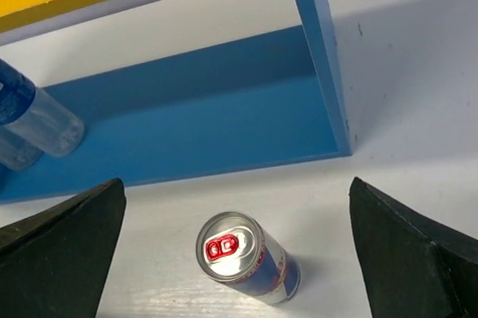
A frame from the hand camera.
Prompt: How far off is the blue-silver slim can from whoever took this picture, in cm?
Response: About 27.6 centimetres.

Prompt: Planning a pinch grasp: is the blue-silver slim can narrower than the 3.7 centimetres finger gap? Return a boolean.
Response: false

